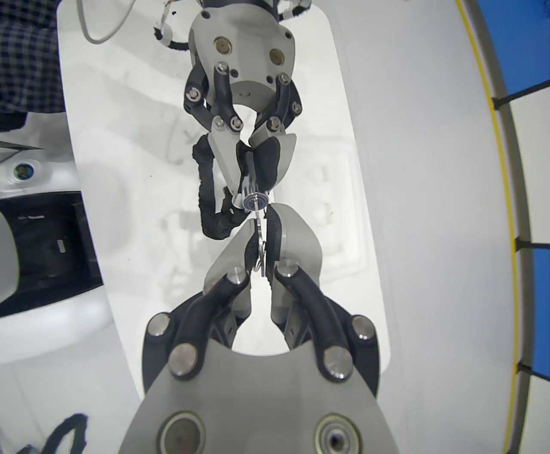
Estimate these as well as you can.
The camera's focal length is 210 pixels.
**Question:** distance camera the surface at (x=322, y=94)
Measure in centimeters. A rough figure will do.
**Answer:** 48 cm

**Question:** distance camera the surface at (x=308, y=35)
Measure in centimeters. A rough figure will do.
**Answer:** 47 cm

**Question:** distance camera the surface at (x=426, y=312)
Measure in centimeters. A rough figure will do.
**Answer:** 143 cm

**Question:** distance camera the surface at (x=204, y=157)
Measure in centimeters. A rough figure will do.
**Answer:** 18 cm

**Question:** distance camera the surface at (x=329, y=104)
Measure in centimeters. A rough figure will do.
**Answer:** 49 cm

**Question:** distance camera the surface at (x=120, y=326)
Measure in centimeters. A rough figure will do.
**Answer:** 36 cm

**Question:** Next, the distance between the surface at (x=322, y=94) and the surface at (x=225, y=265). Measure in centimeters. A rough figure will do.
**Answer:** 53 cm

